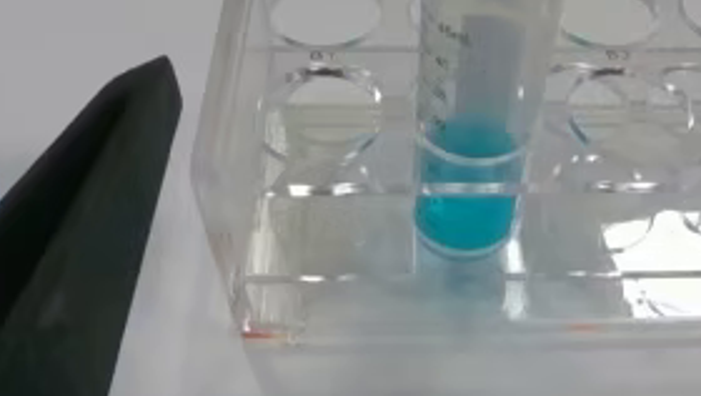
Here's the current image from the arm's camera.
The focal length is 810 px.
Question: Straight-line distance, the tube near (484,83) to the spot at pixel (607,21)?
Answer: 7.0 centimeters.

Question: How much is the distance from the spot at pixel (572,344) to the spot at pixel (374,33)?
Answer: 10.1 centimeters.

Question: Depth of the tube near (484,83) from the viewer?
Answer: 16.3 centimeters.

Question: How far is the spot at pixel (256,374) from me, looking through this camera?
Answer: 22.5 centimeters.

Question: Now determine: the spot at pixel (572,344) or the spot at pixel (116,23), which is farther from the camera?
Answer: The spot at pixel (116,23).

